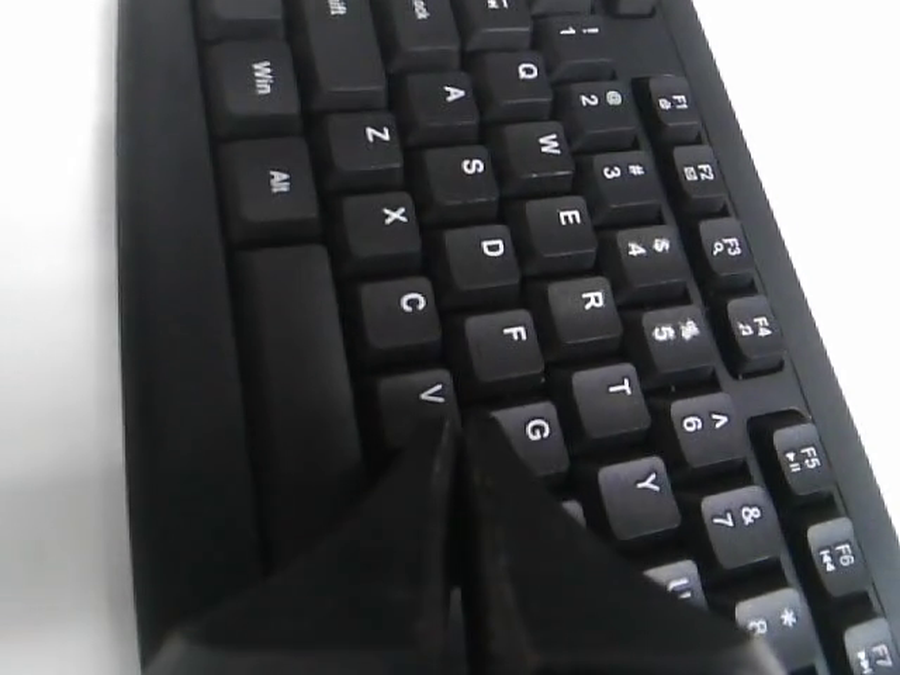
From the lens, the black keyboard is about 14 centimeters away.
